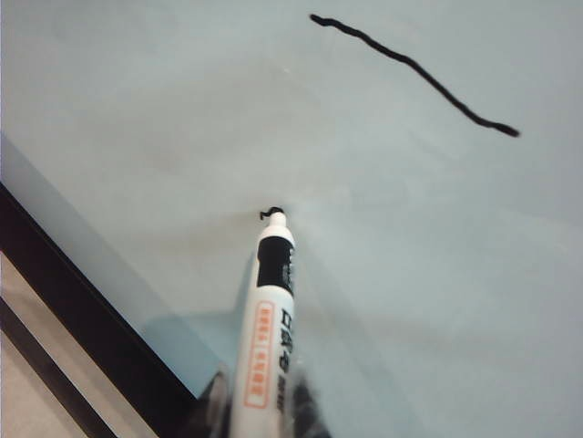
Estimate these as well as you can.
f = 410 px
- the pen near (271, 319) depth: 4.3 inches
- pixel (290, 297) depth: 4.8 inches
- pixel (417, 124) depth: 5.2 inches
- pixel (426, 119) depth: 5.1 inches
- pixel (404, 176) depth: 5.6 inches
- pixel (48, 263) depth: 14.6 inches
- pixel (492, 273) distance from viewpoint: 5.4 inches
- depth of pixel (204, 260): 9.4 inches
